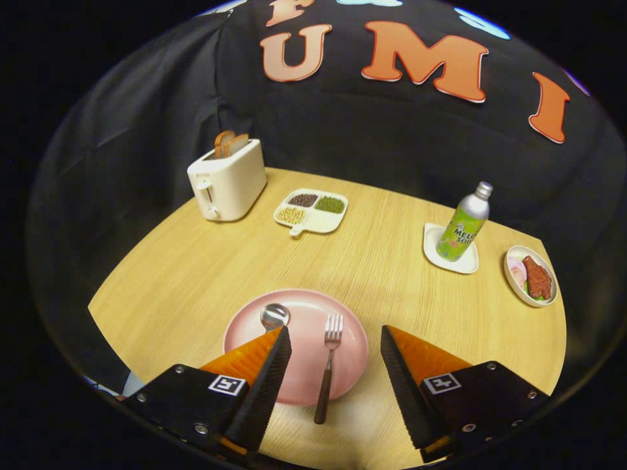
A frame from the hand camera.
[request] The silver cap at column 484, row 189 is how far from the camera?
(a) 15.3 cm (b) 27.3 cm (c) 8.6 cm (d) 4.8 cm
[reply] b
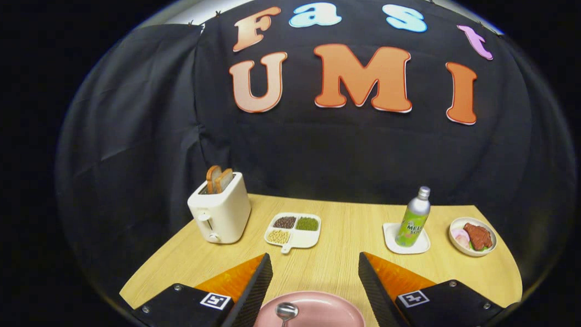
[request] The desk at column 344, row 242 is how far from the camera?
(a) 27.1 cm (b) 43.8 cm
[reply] b
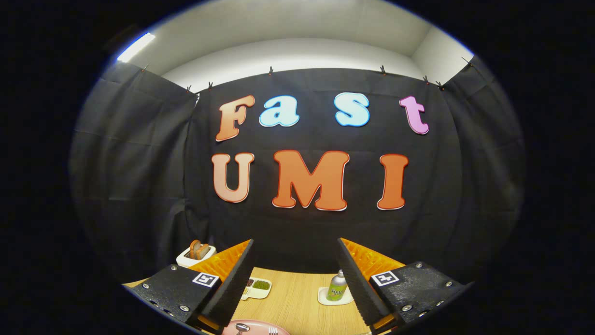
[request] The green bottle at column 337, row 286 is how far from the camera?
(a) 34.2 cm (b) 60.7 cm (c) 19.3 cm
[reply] a
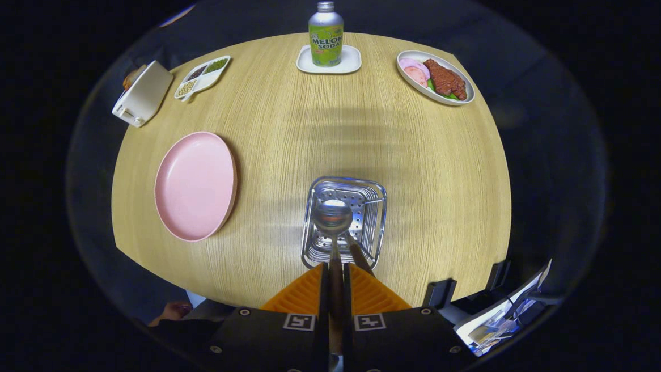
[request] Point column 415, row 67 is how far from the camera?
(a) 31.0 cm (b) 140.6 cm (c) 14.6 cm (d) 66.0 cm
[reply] a
